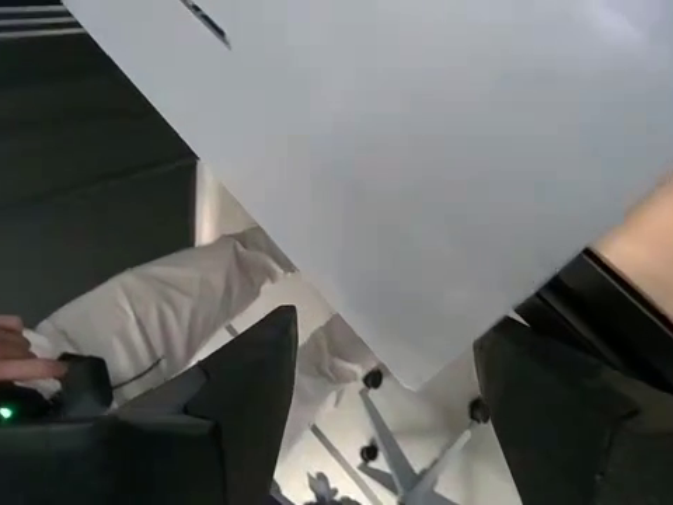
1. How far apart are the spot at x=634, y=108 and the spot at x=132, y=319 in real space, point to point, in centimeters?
Somewhere around 70.1 centimeters.
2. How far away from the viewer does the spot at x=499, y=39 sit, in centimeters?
Maybe 7.6 centimeters.
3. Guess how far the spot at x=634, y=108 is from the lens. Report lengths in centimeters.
It's about 6.6 centimeters away.
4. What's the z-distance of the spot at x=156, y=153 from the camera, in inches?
Approximately 49.6 inches.
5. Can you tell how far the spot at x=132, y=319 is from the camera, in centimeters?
Its depth is about 66.7 centimeters.
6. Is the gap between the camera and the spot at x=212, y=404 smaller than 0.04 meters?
nope
